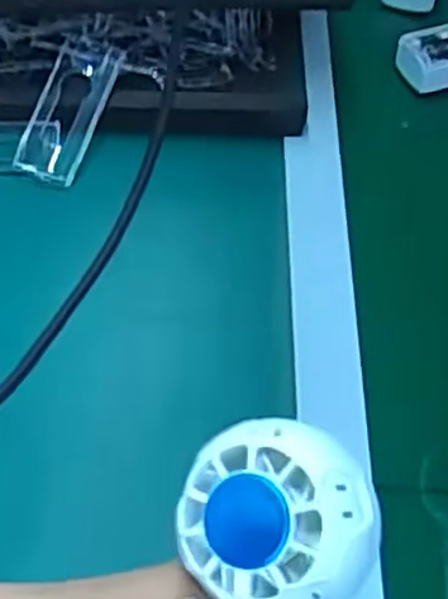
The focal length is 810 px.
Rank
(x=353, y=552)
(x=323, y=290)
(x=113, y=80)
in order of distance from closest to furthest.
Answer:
(x=353, y=552)
(x=113, y=80)
(x=323, y=290)

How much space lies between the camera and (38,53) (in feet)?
1.959

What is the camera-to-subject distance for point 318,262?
2.112ft

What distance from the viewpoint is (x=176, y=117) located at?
57.1cm

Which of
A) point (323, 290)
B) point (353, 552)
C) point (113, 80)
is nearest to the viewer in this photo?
point (353, 552)

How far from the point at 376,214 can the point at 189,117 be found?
0.275m

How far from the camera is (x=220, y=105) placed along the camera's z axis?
1.882 ft

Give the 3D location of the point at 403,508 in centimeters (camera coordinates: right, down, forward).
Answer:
(10.0, 11.7, 45.9)

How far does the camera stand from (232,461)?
0.251m

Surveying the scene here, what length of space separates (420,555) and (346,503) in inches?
9.60

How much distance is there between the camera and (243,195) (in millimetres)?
579

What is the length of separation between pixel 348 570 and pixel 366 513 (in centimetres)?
1.8

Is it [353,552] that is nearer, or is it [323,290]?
[353,552]

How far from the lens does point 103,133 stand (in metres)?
0.579

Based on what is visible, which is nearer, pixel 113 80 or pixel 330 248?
pixel 113 80

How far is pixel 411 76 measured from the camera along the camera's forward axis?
2.089 ft

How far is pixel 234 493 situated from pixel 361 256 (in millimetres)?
592

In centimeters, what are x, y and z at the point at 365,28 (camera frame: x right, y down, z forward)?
(12.2, -23.6, 72.8)

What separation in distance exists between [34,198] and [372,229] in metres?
0.361

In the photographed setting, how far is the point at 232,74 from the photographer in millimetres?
602

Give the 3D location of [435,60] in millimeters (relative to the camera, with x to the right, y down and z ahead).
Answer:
(156, -176, 619)

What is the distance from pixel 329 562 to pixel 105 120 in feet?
1.351

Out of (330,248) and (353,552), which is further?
(330,248)
